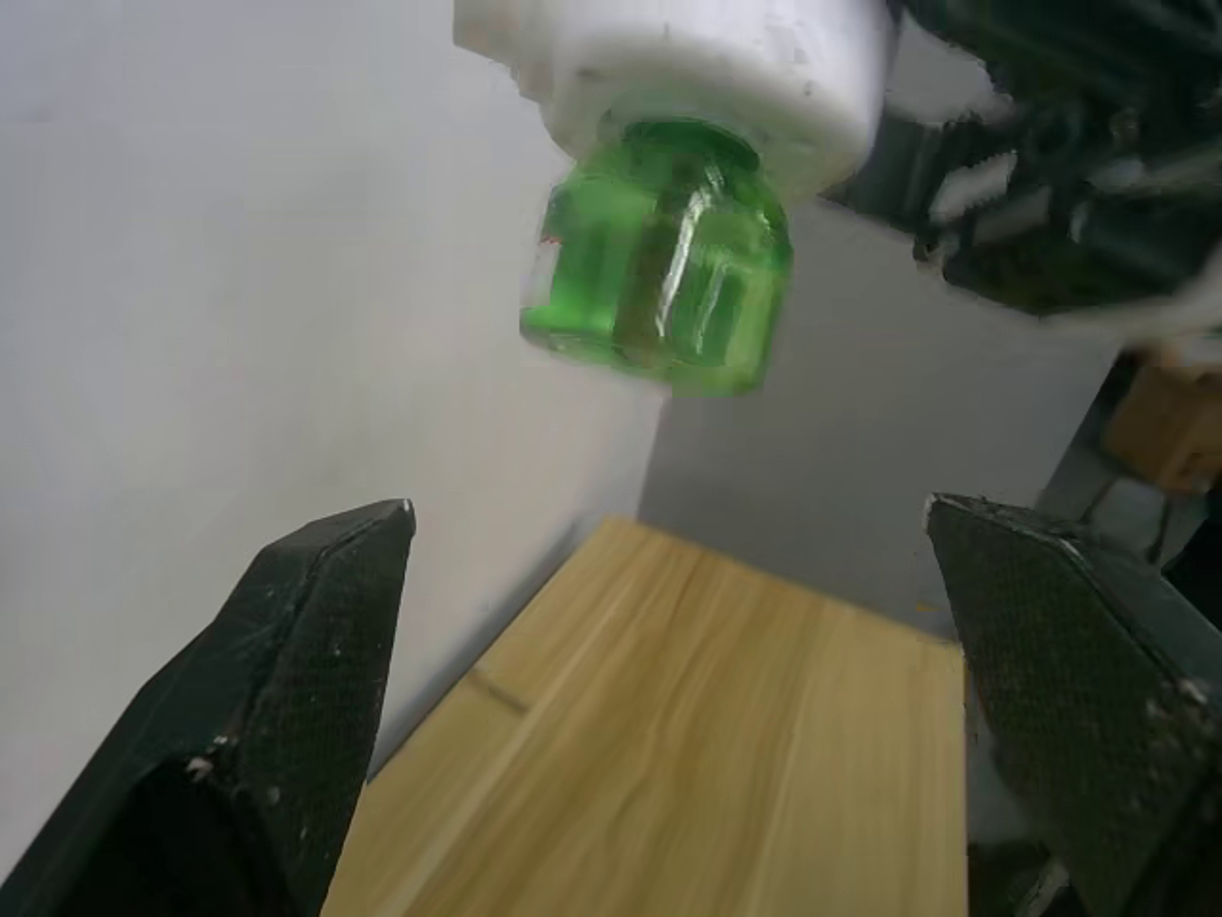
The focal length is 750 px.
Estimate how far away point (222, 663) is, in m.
0.06
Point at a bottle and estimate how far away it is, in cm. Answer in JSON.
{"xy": [659, 256], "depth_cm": 9.8}
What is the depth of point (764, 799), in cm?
43.0
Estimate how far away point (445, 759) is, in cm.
42.1
